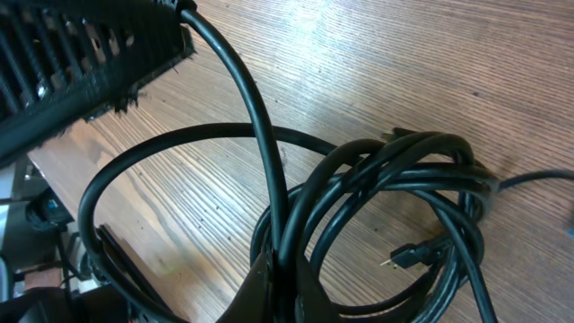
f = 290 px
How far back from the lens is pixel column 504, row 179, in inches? 8.0 in
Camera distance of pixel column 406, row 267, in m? 0.226 m
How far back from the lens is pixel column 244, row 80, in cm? 9.9 cm
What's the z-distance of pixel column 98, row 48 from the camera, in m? 0.088 m
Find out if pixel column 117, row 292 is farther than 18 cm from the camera yes
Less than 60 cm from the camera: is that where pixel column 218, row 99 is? yes
